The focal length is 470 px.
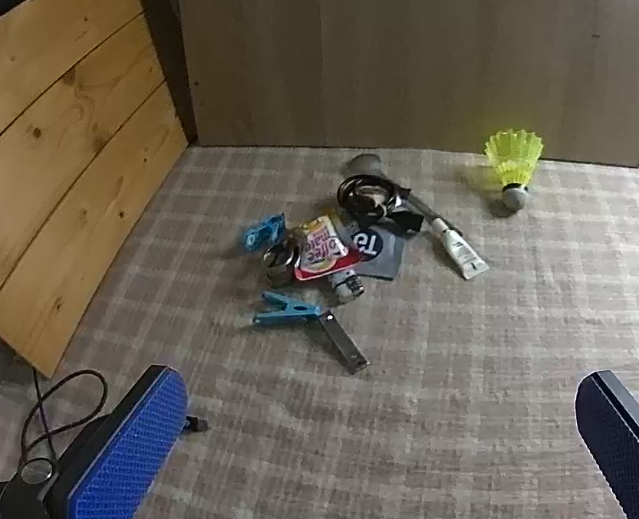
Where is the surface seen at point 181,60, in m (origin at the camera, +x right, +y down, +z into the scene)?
(-0.190, -0.258, 0.570)

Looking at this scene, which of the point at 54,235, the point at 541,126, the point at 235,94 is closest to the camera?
the point at 54,235

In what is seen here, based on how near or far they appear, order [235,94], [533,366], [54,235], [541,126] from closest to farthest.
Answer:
1. [533,366]
2. [54,235]
3. [541,126]
4. [235,94]

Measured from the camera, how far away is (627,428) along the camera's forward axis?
7.4cm

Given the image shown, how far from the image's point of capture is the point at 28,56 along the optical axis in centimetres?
34.4

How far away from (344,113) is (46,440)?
17.83 inches

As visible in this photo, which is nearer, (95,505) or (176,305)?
(95,505)

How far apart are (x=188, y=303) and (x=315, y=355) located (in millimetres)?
132

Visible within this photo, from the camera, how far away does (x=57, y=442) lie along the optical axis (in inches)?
13.09

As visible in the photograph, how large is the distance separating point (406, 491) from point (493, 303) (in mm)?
172

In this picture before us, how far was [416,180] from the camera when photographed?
0.486 m

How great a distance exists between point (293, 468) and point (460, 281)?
207 mm

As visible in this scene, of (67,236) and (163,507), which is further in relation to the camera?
(67,236)

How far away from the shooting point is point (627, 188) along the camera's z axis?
43.4cm

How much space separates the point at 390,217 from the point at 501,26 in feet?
0.748

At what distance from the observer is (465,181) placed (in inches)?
18.71

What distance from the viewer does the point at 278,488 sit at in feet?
0.977

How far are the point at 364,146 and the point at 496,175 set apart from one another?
156 millimetres

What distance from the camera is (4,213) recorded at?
1.102 feet

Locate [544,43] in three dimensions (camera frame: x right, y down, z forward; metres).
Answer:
(0.225, -0.220, 0.406)

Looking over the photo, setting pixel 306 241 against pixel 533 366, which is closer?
pixel 533 366

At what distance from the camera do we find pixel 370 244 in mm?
429

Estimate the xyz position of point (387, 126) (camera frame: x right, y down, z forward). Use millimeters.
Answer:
(75, -149, 513)
